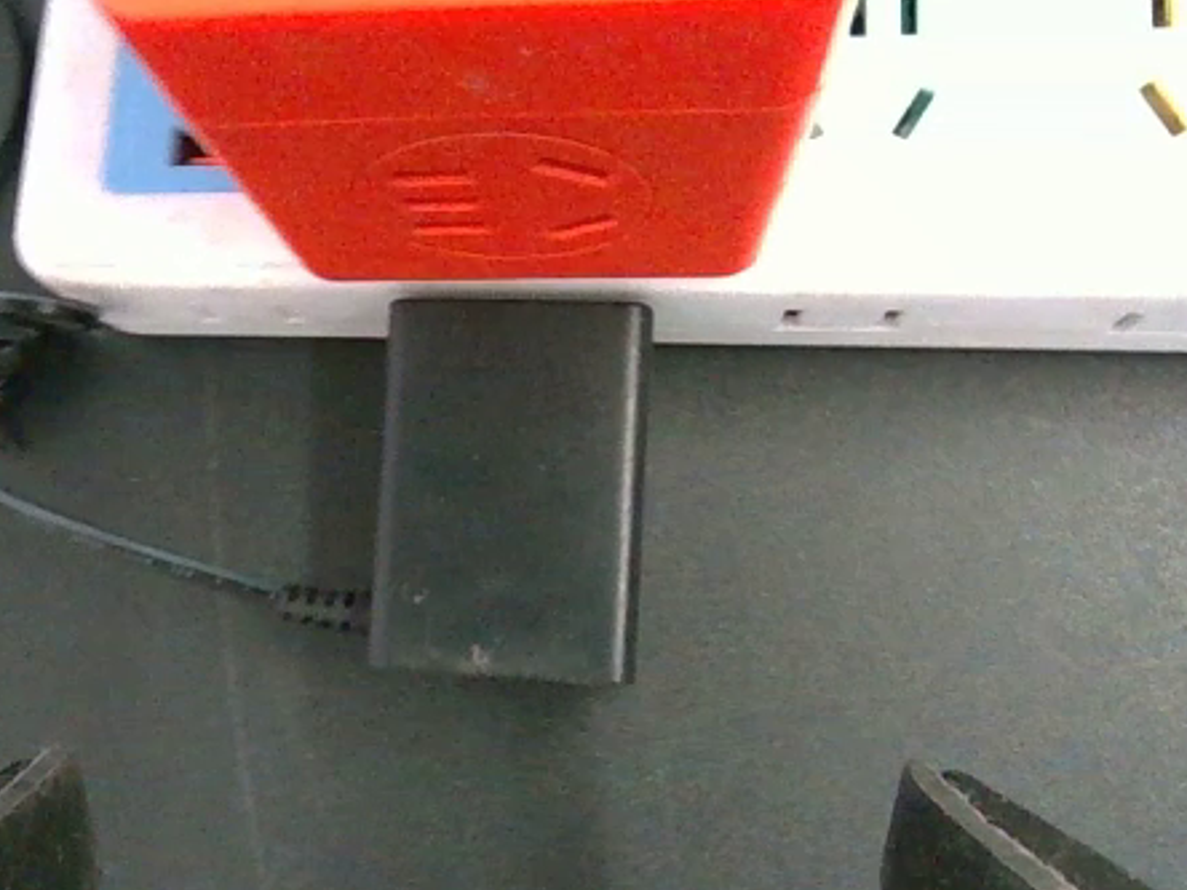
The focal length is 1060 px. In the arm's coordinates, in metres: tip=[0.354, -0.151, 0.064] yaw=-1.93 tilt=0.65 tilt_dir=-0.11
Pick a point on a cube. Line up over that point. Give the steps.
Cube: pixel (471, 62)
Spot straight below the gripper: (566, 771)
Error right in the picture ≈ 0.003 m
Error up in the picture ≈ 0.060 m
Picture right, in the arm's axes = (cos(yaw), sin(yaw)) = (cos(-1.93), sin(-1.93)) = (-0.352, -0.936)
Picture up, in the arm's axes = (-sin(yaw), cos(yaw)) = (0.936, -0.352)
Move = error right × picture right + error up × picture up = 0.003 × (-0.352, -0.936) + 0.060 × (0.936, -0.352) = (0.055, -0.024) m
Target = tip + move = (0.354, -0.151) + (0.055, -0.024) = (0.409, -0.175) m
Distance to move = √(0.055² + (-0.024)²) = 0.060 m
Already lined up (within 0.02 m)? 0.060 ≥ 0.02, so no
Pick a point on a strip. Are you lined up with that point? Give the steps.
Strip: pixel (1124, 167)
Spot straight below the gripper: (566, 771)
Error right in the picture ≈ 0.069 m
Error up in the picture ≈ 0.073 m
Picture right, in the arm's axes = (cos(yaw), sin(yaw)) = (cos(-1.93), sin(-1.93)) = (-0.352, -0.936)
Picture up, in the arm's axes = (-sin(yaw), cos(yaw)) = (0.936, -0.352)
Move = error right × picture right + error up × picture up = 0.069 × (-0.352, -0.936) + 0.073 × (0.936, -0.352) = (0.044, -0.090) m
Target = tip + move = (0.354, -0.151) + (0.044, -0.090) = (0.398, -0.241) m
Distance to move = √(0.044² + (-0.090)²) = 0.100 m
Lined up (within 0.02 m)? 0.100 ≥ 0.02, so no
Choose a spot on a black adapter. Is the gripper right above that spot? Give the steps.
Black adapter: pixel (511, 487)
Spot straight below the gripper: (566, 771)
Error right in the picture ≈ -0.004 m
Error up in the picture ≈ 0.037 m
Picture right, in the arm's axes = (cos(yaw), sin(yaw)) = (cos(-1.93), sin(-1.93)) = (-0.352, -0.936)
Picture up, in the arm's axes = (-sin(yaw), cos(yaw)) = (0.936, -0.352)
Move = error right × picture right + error up × picture up = -0.004 × (-0.352, -0.936) + 0.037 × (0.936, -0.352) = (0.036, -0.009) m
Target = tip + move = (0.354, -0.151) + (0.036, -0.009) = (0.390, -0.160) m
Distance to move = √(0.036² + (-0.009)²) = 0.037 m
Lined up (within 0.02 m)? 0.037 ≥ 0.02, so no
